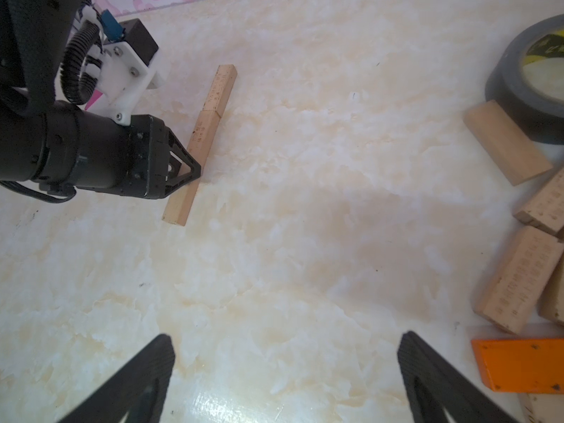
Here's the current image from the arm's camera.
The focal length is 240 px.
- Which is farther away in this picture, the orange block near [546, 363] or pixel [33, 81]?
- the orange block near [546, 363]
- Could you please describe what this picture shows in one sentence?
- A black robot arm reaches in from the left over wooden pieces on a pale marbled surface, with more wooden blocks, an orange block and a grey roll of tape along the right side.
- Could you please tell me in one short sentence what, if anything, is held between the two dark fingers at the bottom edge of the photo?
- Nothing is held between those two fingers.
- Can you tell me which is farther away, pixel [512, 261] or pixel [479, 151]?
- pixel [479, 151]
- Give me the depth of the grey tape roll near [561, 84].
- 22 cm
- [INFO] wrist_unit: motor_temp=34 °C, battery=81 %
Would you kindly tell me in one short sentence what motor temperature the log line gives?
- The log line gives a motor temperature of 34 °C.
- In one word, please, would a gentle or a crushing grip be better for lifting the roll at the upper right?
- Gentle
